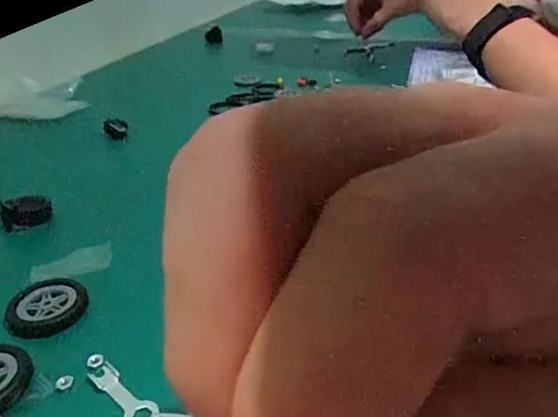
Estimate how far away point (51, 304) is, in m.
0.240
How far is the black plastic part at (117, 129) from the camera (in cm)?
44.4
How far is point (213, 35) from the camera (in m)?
0.782
